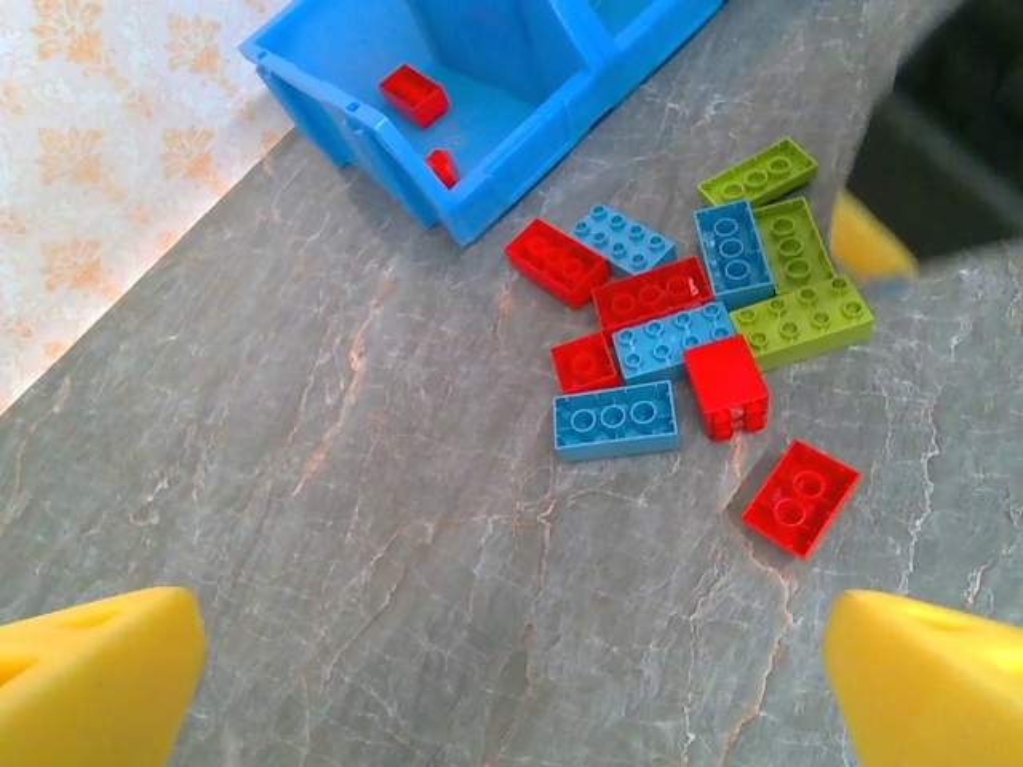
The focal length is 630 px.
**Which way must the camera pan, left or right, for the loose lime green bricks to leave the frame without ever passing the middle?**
left

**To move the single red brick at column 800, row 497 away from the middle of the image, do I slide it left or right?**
right

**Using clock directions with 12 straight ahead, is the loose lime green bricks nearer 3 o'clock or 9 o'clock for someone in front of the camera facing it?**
9 o'clock

